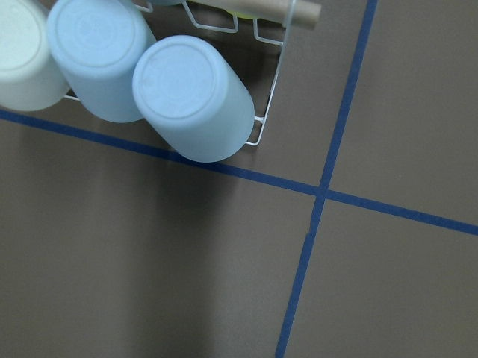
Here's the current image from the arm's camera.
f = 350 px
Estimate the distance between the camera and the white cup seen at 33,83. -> 22 cm.
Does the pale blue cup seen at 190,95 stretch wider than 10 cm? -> No.
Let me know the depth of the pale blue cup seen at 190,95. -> 19 cm.
